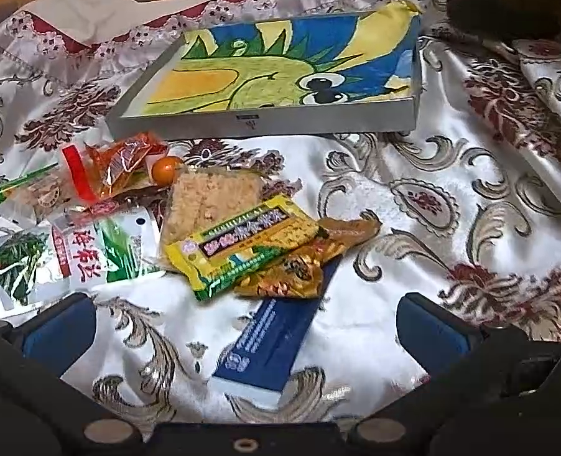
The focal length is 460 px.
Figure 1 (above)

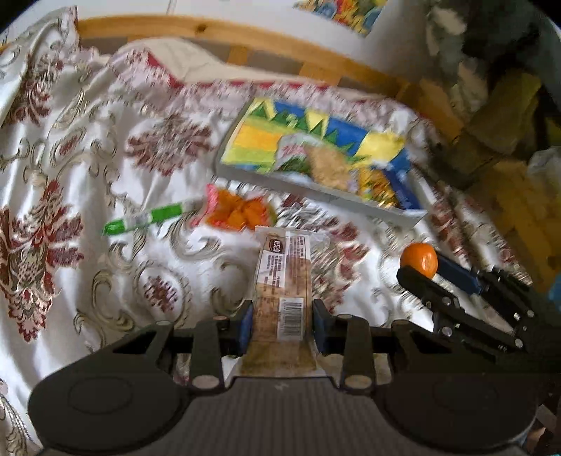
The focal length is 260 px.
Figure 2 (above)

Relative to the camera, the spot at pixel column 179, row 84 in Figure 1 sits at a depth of 61 cm.
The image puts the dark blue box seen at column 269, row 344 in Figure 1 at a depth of 28 cm.
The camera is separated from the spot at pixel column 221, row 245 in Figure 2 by 30 cm.
